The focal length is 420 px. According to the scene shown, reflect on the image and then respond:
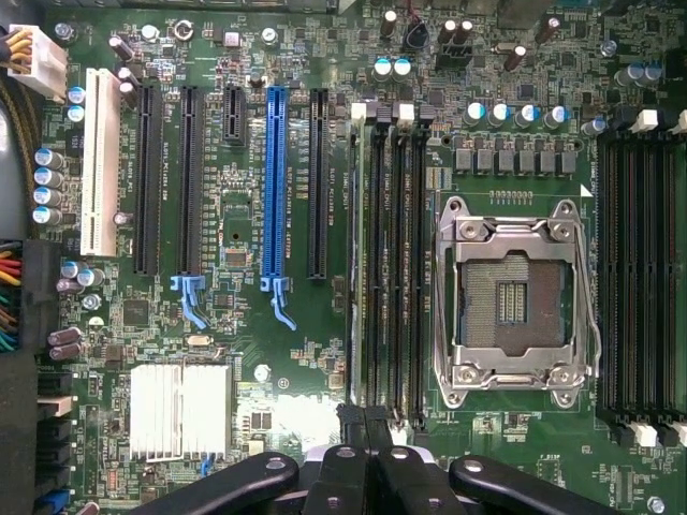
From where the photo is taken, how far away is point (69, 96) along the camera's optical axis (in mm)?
198

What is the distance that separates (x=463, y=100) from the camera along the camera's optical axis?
0.21 m

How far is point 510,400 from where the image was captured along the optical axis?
208 mm

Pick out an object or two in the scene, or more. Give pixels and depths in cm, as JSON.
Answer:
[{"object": "CPU socket", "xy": [514, 302], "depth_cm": 20.7}, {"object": "motherboard", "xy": [259, 355], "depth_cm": 20.5}]

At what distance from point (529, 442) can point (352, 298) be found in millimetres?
114

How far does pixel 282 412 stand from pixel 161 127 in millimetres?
152

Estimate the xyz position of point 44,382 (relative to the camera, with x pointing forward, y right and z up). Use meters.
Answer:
(0.196, -0.140, -0.056)

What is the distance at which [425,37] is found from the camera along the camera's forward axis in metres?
0.20

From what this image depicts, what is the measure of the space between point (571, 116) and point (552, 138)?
0.02 metres

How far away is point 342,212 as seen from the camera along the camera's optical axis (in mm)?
208

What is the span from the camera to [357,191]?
0.21 m

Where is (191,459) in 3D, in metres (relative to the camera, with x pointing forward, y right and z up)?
(0.203, -0.073, -0.095)

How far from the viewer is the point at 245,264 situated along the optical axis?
0.21 metres

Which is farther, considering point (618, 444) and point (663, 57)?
point (663, 57)

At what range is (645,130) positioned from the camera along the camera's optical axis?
7.79 inches

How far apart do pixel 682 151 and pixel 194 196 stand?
0.25m
